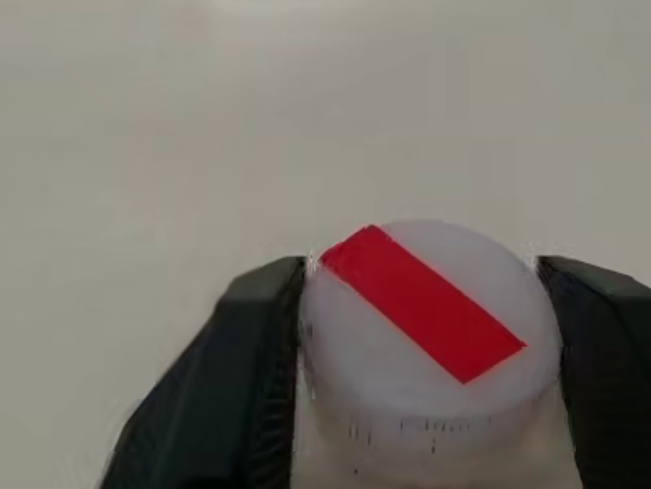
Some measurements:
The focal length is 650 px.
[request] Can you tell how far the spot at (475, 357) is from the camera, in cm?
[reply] 8.5
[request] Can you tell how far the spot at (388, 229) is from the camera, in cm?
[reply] 10.0
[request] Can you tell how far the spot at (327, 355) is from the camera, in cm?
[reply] 8.8
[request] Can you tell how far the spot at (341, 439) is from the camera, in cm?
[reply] 9.2
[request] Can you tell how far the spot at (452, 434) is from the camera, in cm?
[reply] 8.3
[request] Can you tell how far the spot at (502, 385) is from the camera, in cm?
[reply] 8.3
